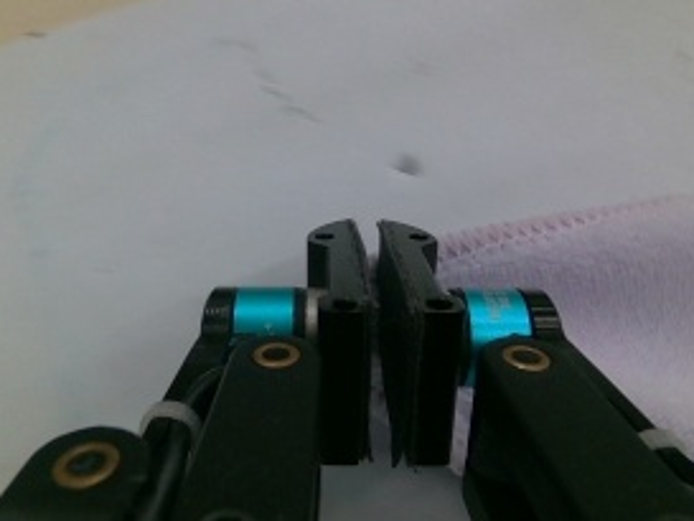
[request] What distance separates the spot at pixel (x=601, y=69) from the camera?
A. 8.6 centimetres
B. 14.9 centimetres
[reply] B. 14.9 centimetres
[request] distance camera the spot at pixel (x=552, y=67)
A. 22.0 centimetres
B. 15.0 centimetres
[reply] B. 15.0 centimetres
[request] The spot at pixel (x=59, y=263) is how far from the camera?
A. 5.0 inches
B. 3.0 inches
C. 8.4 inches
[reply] A. 5.0 inches
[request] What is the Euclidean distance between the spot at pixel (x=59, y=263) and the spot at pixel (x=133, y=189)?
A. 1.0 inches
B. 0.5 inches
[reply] A. 1.0 inches
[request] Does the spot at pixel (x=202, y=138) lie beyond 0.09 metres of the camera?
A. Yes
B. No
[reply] A. Yes
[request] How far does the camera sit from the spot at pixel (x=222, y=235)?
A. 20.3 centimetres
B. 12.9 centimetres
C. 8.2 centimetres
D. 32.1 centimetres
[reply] B. 12.9 centimetres
